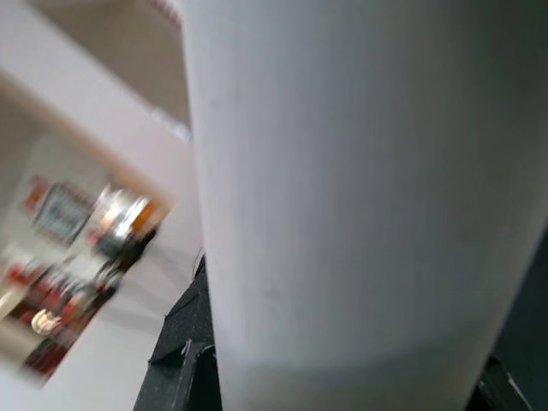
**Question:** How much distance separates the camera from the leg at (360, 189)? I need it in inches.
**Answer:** 1.6 inches

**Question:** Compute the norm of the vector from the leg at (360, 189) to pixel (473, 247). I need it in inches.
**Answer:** 0.7 inches

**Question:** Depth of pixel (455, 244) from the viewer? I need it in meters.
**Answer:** 0.045 meters

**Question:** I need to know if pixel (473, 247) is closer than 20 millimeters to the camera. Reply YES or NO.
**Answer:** NO

